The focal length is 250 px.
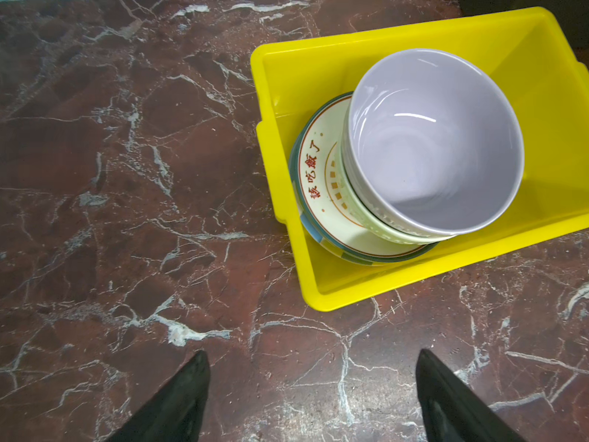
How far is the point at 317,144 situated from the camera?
0.977ft

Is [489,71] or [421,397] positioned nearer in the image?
[421,397]

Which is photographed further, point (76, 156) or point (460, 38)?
point (76, 156)

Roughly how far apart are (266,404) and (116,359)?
0.165 meters

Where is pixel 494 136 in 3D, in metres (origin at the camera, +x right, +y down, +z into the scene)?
(0.184, -0.072, 0.213)

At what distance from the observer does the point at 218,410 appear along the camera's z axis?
268mm

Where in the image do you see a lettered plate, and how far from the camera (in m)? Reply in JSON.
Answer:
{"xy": [319, 179], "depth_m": 0.292}

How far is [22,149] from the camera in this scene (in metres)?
0.326

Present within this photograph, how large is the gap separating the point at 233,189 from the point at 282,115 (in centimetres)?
11.2

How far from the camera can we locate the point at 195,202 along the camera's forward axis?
31.6 cm

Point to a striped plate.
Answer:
(307, 224)

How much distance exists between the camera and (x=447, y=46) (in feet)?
0.933

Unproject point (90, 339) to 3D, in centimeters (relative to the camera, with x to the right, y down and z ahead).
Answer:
(-21.6, 11.8, 28.2)

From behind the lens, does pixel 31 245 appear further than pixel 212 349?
Yes

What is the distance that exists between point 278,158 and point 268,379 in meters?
0.221

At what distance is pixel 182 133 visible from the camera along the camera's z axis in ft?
1.101

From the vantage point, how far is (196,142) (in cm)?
33.3

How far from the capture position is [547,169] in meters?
0.302

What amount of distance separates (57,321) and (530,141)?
2.012 feet

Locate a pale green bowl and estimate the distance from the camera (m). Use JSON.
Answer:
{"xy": [362, 215], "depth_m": 0.221}

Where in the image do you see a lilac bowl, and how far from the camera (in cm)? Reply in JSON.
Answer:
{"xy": [434, 153], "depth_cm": 25.0}
